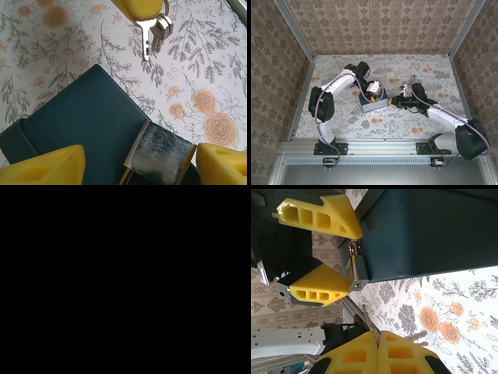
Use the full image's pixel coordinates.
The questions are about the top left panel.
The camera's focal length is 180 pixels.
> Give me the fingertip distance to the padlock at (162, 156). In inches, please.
0.5
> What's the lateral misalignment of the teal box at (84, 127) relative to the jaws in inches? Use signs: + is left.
+1.3
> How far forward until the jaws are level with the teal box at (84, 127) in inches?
0.6
